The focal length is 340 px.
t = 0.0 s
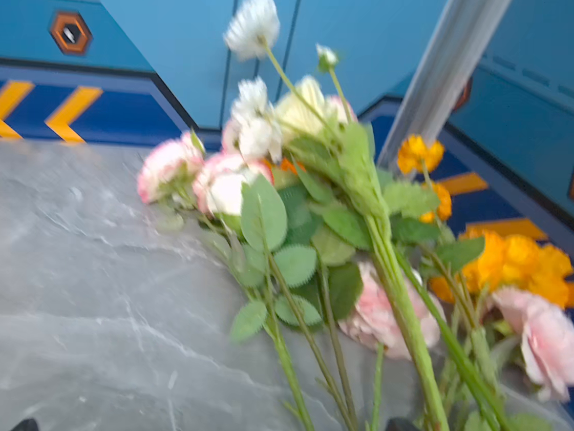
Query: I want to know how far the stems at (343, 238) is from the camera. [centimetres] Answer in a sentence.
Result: It's about 29.9 centimetres away.
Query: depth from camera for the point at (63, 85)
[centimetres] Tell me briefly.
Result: 39.1 centimetres from the camera.
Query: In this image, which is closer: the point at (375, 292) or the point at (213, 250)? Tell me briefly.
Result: The point at (375, 292), I think.
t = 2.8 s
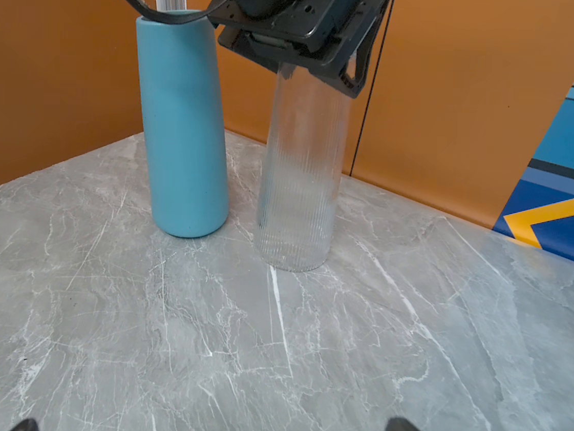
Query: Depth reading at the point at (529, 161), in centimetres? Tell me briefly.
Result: Around 48.3 centimetres.
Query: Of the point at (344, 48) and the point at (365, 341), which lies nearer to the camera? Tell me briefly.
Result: The point at (344, 48), it seems.
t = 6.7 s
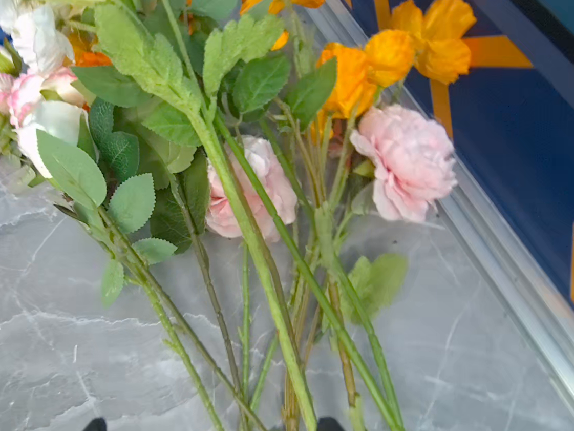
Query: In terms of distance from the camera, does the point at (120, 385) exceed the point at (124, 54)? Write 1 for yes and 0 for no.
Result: 1
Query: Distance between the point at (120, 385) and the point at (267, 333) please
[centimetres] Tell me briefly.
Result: About 11.0 centimetres apart.
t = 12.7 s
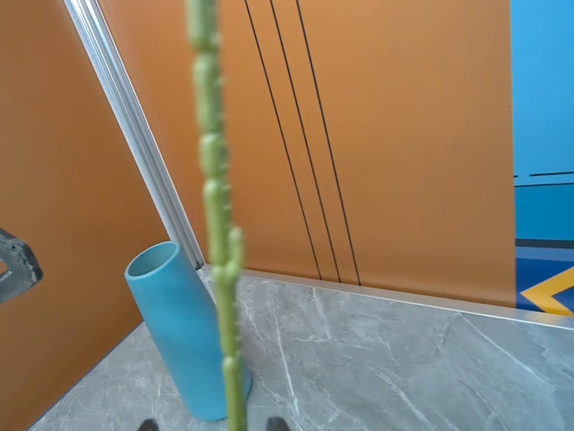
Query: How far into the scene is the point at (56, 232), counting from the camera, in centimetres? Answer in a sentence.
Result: It's 57.7 centimetres away.
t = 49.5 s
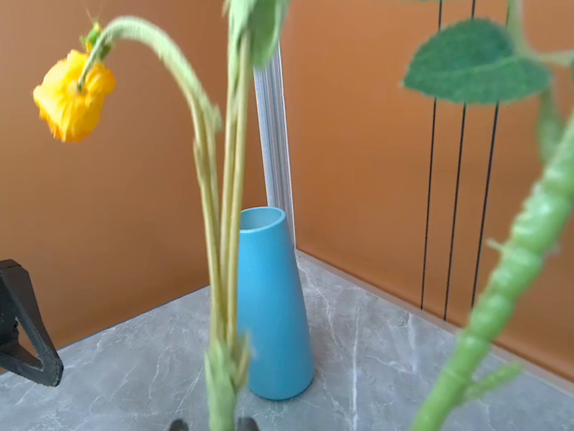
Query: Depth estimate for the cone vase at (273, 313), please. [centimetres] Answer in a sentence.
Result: The camera is 39.1 centimetres from the cone vase at (273, 313).
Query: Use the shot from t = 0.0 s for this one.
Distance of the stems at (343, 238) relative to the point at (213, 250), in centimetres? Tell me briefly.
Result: Around 11.7 centimetres.
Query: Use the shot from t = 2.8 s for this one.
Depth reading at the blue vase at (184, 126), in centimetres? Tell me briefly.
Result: 33.4 centimetres, roughly.
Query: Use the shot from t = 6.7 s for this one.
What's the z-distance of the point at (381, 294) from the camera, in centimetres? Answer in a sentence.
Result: That's 23.7 centimetres.
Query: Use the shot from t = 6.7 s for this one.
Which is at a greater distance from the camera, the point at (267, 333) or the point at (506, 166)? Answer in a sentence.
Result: I think the point at (506, 166).
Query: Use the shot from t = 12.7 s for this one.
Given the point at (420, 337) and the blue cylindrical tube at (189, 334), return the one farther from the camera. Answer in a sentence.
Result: That's the point at (420, 337).
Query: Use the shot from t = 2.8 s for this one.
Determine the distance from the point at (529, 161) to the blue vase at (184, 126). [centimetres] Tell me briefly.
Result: Around 40.8 centimetres.
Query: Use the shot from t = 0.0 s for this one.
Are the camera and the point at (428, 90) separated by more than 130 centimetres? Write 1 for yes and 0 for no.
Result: 0
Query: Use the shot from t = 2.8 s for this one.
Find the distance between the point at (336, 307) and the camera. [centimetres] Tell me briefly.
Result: Roughly 35.3 centimetres from the viewpoint.
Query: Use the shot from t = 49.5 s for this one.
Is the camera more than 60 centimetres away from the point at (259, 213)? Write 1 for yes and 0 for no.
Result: 0
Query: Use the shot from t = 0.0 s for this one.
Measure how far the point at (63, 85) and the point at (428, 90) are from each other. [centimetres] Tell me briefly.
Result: Just about 47.1 centimetres.
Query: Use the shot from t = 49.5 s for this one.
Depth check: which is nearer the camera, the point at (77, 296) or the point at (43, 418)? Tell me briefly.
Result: The point at (43, 418), I think.
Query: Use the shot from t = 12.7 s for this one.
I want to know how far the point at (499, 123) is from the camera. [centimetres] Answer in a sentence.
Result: That's 43.2 centimetres.
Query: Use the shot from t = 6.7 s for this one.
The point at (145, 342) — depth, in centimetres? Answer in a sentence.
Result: It's about 23.0 centimetres away.
